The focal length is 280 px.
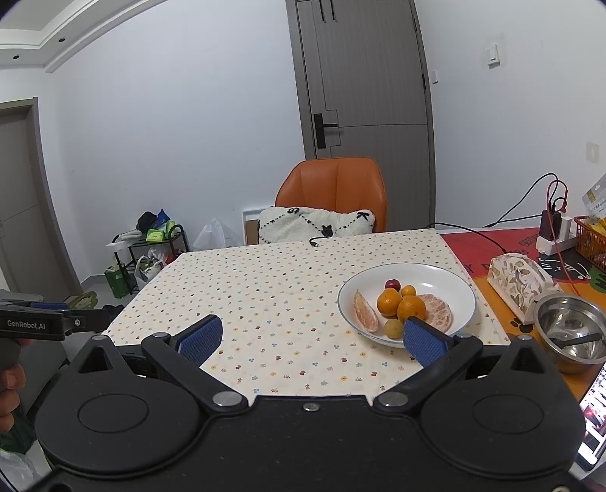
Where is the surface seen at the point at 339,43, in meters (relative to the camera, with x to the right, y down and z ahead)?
(0.183, -1.337, 1.471)

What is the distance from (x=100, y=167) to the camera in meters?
1.83

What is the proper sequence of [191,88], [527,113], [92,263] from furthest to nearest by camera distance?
[92,263] → [191,88] → [527,113]

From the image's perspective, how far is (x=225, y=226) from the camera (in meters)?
1.86

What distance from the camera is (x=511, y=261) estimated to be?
0.38m

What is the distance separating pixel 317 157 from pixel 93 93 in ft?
6.66

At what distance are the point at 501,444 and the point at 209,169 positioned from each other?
2.06 m

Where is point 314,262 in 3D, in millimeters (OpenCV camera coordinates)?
(8, 27, 613)

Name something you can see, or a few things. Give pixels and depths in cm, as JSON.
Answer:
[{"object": "white plate", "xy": [445, 285], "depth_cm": 41.6}]

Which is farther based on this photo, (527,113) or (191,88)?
(191,88)

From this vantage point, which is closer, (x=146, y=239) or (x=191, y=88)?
(x=191, y=88)

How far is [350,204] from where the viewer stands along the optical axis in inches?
43.59

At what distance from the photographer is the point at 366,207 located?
104.4 centimetres

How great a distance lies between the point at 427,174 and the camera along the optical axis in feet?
5.89

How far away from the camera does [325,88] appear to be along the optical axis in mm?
1605

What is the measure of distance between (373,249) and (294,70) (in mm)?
1511

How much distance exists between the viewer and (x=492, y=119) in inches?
37.21

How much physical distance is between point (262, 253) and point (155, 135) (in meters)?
1.71
